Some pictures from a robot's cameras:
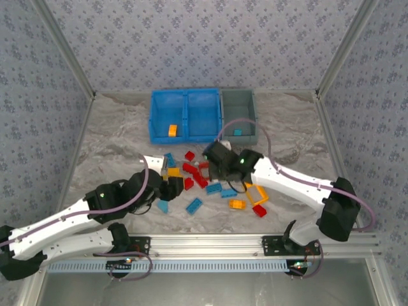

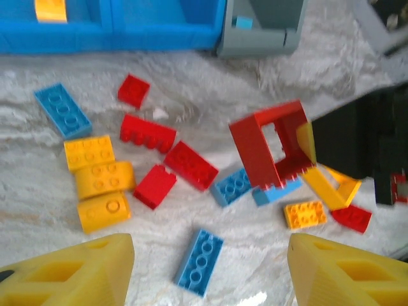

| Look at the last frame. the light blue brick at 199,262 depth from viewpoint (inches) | 10.8 |
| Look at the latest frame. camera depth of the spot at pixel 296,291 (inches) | 3.4 |
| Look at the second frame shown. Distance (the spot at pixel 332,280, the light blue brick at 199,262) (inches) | 9.2 |
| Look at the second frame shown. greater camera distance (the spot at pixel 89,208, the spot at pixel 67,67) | spot at pixel 67,67 |
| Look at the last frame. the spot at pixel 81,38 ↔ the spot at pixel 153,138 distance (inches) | 5.7 |
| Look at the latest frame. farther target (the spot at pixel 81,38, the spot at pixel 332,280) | spot at pixel 81,38 |
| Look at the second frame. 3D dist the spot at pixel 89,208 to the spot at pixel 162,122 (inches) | 5.7 |
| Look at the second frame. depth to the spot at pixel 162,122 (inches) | 13.4 |
